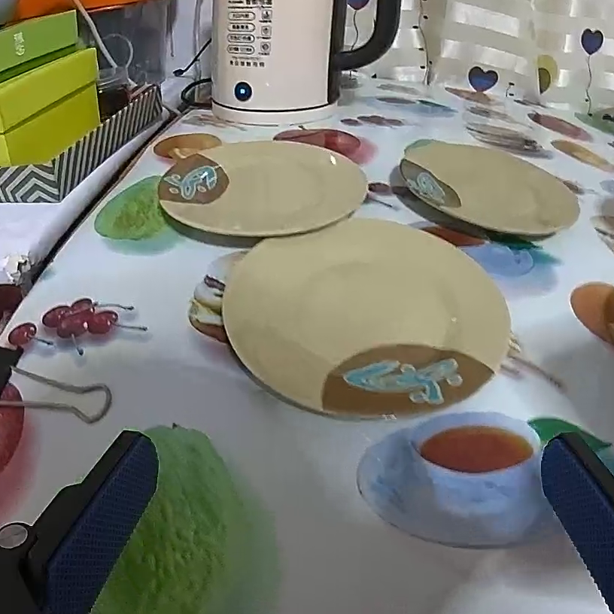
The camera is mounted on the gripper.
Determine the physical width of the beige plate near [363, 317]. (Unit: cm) Approximately 14.9 centimetres.
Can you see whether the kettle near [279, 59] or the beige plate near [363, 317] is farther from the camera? The kettle lies farther out.
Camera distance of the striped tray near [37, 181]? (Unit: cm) About 31.0 centimetres.
